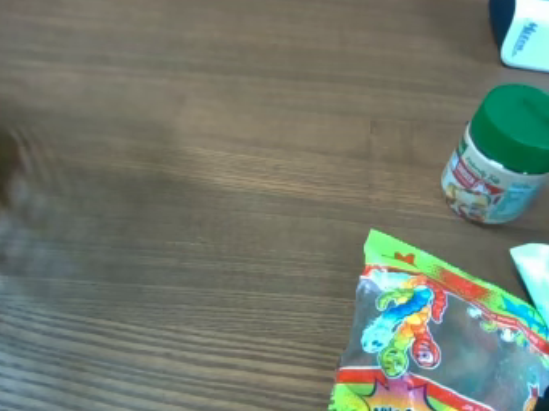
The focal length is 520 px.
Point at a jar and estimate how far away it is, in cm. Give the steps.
Pixel: (520, 134)
Opposite edges: (459, 215), (548, 96)
Apparent size = √((548 − 459)² + (215 − 96)²) = 149 px
True size ≈ 10.1 cm
Depth = focal length × true size / apparent size = 520 × 10.1 / 149 = 35.2 cm
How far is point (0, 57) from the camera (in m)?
0.46
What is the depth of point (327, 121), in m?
0.45
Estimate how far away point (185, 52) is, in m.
0.49
